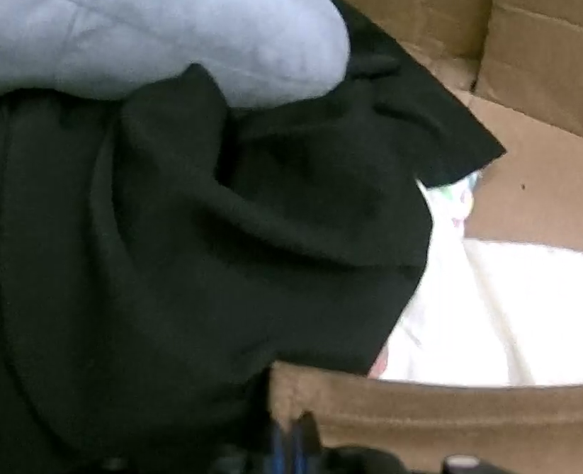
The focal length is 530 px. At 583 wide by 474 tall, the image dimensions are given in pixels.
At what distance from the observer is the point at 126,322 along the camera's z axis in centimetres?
14.5

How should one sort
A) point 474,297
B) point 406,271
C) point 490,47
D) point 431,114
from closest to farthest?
point 406,271
point 474,297
point 431,114
point 490,47

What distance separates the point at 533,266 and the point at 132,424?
0.202 m

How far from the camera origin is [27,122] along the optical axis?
0.179 metres

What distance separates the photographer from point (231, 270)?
6.17 inches

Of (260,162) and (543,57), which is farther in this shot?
(543,57)

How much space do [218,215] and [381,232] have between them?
0.177 feet

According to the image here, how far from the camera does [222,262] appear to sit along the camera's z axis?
156 millimetres

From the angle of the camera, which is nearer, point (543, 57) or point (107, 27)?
point (107, 27)

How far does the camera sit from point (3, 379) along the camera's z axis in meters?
0.153

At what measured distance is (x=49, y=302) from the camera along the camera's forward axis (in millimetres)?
154

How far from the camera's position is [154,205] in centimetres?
15.2

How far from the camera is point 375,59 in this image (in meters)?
0.317

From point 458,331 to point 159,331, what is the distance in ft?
0.425

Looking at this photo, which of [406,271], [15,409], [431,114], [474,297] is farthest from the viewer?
[431,114]

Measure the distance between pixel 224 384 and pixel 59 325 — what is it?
57mm

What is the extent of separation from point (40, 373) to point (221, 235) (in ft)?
0.241

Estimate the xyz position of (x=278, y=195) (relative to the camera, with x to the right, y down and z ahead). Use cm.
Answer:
(-0.4, -1.3, 16.1)

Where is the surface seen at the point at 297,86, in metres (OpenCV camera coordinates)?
(0.003, -0.059, 0.196)

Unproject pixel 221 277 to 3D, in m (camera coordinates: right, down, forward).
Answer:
(-0.021, 0.012, 0.155)

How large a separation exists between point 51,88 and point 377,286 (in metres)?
0.143

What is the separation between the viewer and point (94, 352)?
14.8cm

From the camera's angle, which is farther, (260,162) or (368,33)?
(368,33)
